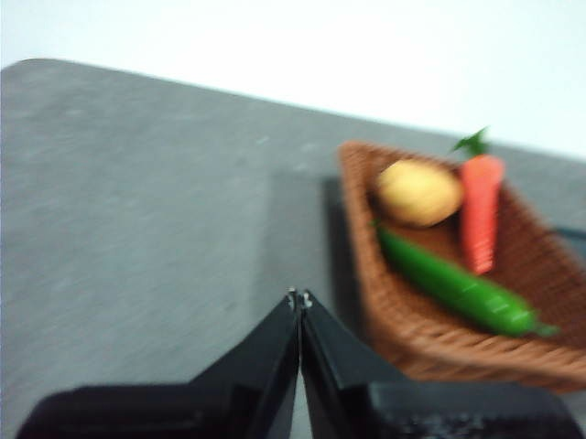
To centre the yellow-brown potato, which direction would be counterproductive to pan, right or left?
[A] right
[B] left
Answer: B
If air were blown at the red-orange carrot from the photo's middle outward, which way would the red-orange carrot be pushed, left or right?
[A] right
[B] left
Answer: A
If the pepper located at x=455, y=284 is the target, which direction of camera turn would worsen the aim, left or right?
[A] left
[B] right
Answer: A
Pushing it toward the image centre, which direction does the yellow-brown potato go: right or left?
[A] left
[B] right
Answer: A
